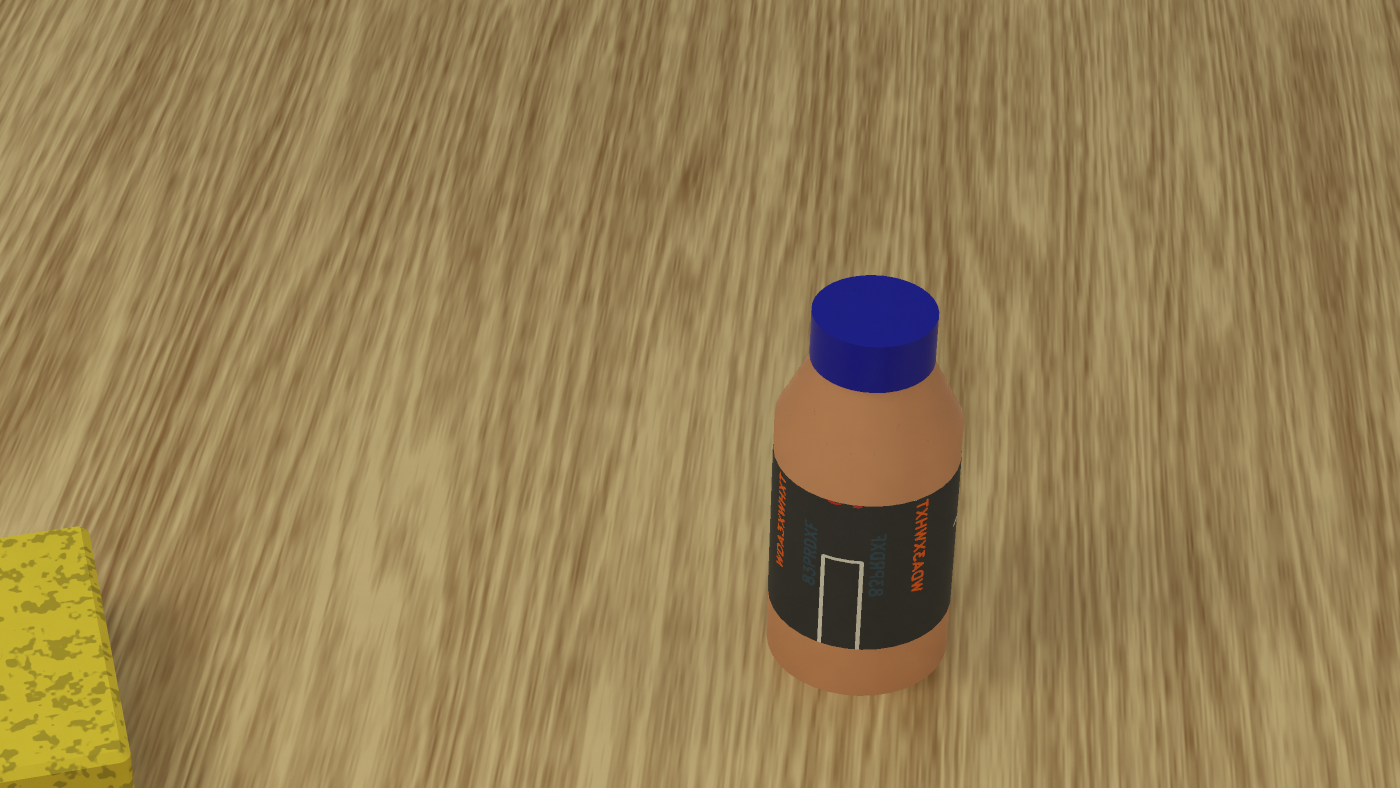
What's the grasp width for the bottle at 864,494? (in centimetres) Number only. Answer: 4.4
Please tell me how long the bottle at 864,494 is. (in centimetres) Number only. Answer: 10.7
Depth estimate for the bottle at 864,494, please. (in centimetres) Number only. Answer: 75.5
